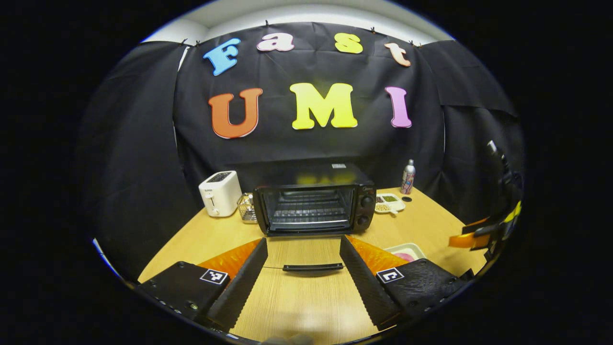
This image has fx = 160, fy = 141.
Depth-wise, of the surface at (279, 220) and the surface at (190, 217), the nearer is the surface at (279, 220).
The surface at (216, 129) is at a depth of 689mm.
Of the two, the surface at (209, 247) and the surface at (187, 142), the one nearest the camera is the surface at (209, 247).
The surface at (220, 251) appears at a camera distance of 357mm.
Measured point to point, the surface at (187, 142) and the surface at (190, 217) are 509mm apart.
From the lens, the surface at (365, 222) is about 394mm away.
